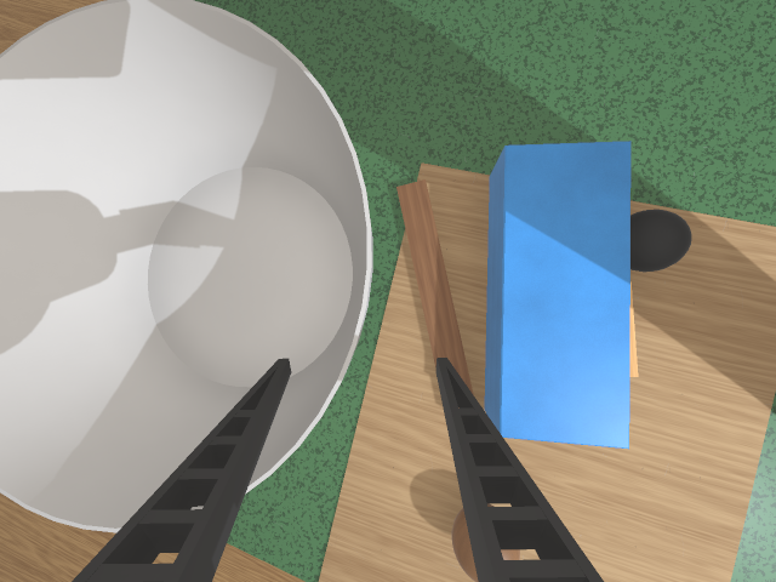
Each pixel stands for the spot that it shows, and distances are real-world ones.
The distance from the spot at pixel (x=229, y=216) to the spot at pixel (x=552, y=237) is 239 mm.
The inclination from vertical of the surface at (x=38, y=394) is 16 deg.
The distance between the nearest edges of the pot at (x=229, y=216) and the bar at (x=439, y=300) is 40 mm.
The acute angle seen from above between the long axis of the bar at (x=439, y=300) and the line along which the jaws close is 78 deg.
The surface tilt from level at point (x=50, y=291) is 72 deg.
